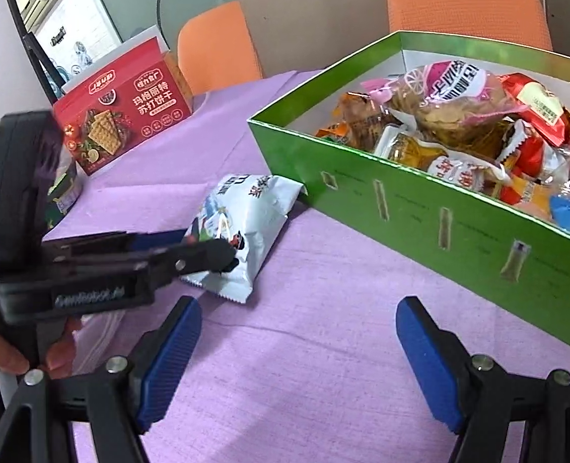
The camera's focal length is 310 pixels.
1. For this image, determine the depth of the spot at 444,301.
About 14.4 cm
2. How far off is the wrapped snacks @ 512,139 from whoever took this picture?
About 13.2 cm
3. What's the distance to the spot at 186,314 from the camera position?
About 10.1 cm
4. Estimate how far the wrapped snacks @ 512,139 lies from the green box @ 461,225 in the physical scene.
About 7.2 cm
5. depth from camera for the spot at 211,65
About 87.7 cm
